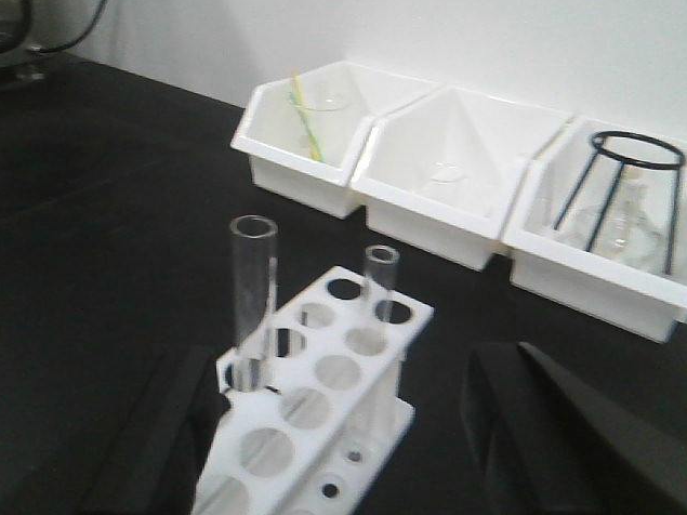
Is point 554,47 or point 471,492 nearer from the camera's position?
point 471,492

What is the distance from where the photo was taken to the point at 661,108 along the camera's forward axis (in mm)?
575

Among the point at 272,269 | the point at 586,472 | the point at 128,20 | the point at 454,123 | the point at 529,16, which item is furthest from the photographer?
the point at 128,20

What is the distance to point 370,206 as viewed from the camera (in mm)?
565

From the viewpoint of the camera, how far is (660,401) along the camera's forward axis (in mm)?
432

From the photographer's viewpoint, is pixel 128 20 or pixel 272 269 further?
pixel 128 20

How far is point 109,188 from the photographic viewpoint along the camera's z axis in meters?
0.662

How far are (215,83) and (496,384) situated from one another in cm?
90.9

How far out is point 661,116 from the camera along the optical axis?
57.8cm

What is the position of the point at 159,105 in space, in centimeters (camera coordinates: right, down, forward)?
(-30.8, -25.5, 89.6)

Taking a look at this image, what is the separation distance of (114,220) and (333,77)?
33.8cm

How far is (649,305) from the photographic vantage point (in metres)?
0.443

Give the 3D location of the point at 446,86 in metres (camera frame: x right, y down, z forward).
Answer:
(0.132, -0.221, 0.685)

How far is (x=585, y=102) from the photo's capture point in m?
0.612

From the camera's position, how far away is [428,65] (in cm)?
69.3

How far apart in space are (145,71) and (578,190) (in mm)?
801

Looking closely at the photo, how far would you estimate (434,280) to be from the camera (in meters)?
0.540

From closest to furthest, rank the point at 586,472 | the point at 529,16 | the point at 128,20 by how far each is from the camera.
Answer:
1. the point at 586,472
2. the point at 529,16
3. the point at 128,20

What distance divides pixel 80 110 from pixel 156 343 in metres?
0.577

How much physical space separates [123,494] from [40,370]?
39.1cm

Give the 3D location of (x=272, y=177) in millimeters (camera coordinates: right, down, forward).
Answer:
(-83, -92, 620)

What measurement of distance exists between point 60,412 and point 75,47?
3.014ft

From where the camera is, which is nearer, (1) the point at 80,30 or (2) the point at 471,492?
(2) the point at 471,492
